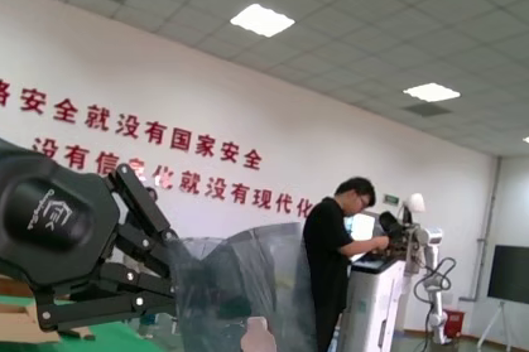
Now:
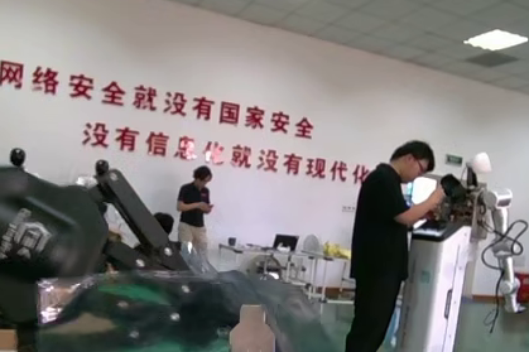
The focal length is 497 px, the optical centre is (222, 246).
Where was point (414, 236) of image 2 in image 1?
[353, 268]
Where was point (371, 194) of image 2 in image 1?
[317, 225]
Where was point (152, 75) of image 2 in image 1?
[106, 95]
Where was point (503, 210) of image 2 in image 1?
[434, 247]
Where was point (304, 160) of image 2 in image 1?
[251, 191]
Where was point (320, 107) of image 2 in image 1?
[269, 141]
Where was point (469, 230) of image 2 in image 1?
[403, 264]
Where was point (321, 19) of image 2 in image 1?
[274, 58]
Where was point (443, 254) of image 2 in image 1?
[379, 286]
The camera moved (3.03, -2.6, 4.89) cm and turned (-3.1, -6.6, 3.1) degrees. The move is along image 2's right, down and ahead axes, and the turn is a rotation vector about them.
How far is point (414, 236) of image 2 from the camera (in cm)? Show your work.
In image 1: (353, 268)
Lens distortion: small
Corrected for the turn = (353, 268) rotated by (3.1, 6.6, -3.1) degrees = (417, 232)
Shift in y = 232 - 236 = -4 px, too small to triangulate
Depth ≈ 296.0 cm
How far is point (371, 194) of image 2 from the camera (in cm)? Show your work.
In image 1: (317, 225)
Lens distortion: small
Corrected for the turn = (317, 225) rotated by (3.1, 6.6, -3.1) degrees = (376, 190)
Shift in x = 376 - 371 = 5 px, too small to triangulate
Depth ≈ 294.6 cm
